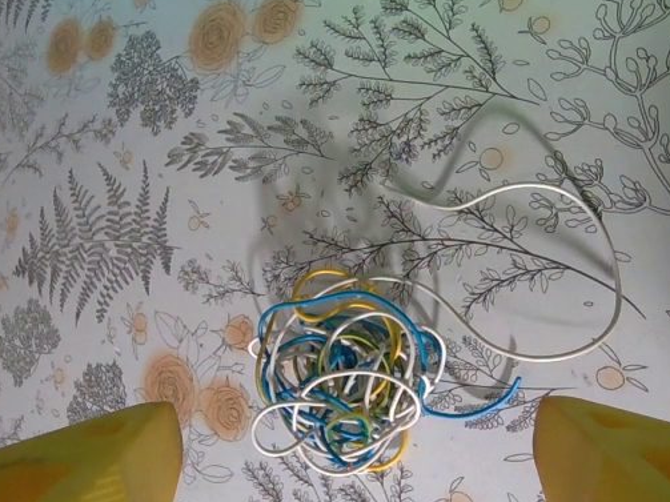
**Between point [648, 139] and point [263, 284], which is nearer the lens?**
point [648, 139]

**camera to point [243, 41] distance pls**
10.8 inches

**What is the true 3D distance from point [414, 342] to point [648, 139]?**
4.2 inches

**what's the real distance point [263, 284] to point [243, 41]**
5.1 inches

